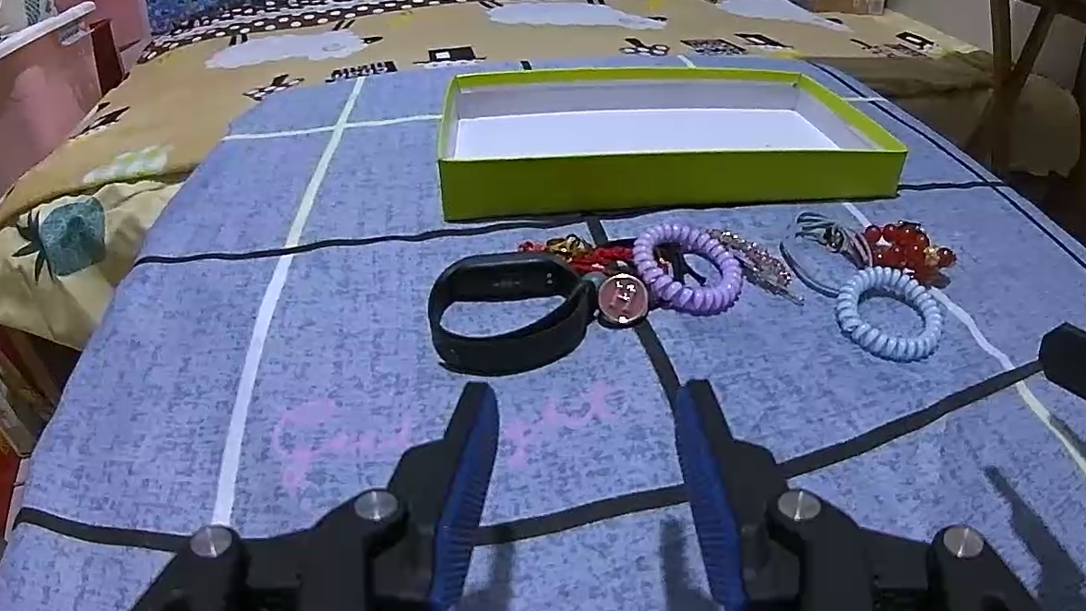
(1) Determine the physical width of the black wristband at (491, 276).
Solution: roughly 0.066 metres
